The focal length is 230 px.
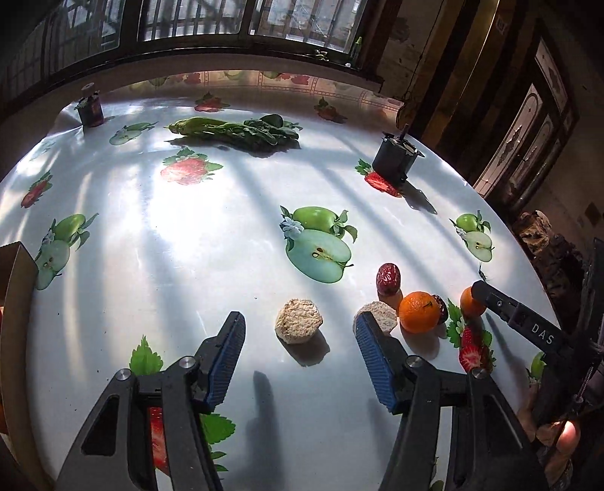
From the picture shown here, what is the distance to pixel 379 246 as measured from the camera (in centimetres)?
22.3

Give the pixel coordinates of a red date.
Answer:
(387, 279)

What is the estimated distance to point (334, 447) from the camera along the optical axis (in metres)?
0.100

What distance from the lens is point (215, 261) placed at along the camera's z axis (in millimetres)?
167

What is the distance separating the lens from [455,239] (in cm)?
27.5

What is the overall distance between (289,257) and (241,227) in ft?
0.166

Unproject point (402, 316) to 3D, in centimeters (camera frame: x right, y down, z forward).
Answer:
(7.7, 5.4, 16.1)

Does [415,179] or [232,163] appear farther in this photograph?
[415,179]

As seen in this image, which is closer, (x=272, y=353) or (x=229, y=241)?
(x=272, y=353)

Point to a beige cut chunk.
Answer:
(297,321)

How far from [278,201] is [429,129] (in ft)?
4.085

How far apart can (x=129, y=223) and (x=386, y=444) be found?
0.268 meters

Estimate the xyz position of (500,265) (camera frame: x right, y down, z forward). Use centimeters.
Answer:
(29.2, 2.6, 25.0)

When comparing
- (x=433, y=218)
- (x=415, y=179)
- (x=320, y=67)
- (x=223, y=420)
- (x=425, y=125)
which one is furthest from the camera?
(x=425, y=125)

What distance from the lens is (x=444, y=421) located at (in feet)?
0.381

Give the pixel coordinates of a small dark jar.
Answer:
(89, 109)

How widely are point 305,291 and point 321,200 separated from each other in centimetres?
11.5

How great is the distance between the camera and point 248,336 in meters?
0.138

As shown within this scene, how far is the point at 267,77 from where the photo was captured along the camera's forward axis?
413 millimetres

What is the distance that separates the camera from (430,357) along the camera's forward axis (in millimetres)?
153
